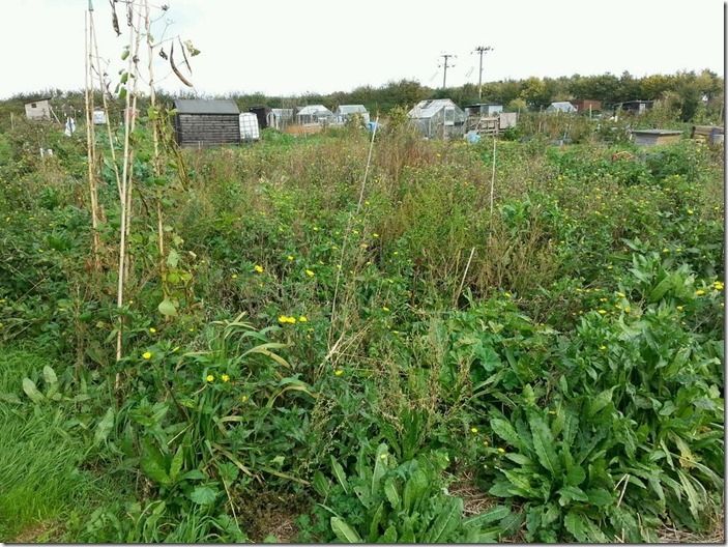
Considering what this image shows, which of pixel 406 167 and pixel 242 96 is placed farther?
pixel 242 96

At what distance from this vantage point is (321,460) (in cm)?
200

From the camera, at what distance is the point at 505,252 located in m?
3.58

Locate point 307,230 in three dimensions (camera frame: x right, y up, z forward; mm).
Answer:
(-436, 329, 3857)

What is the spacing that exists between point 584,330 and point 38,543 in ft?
7.70

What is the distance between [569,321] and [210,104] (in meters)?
11.7

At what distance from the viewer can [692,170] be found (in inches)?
243

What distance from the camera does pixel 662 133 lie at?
10852mm

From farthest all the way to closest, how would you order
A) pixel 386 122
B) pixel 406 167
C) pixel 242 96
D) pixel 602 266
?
pixel 242 96, pixel 386 122, pixel 406 167, pixel 602 266

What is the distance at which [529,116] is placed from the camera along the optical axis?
1506cm

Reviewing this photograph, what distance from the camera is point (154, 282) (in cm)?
292

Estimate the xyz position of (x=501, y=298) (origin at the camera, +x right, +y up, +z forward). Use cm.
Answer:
(87, -16, 320)

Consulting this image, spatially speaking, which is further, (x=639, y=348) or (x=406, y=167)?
(x=406, y=167)

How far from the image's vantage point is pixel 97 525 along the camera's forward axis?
1757mm

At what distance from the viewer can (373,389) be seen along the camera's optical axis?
222cm

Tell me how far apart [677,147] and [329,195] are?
18.4ft

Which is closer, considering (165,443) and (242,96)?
(165,443)

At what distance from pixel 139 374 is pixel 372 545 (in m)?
1.24

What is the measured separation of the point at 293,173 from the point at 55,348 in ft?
12.9

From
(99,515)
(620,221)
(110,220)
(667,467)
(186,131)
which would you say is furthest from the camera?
(186,131)

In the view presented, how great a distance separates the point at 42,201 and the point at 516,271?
13.2 ft

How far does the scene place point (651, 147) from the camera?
9.80m

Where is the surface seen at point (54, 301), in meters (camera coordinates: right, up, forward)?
(-1.80, -0.17, 2.92)
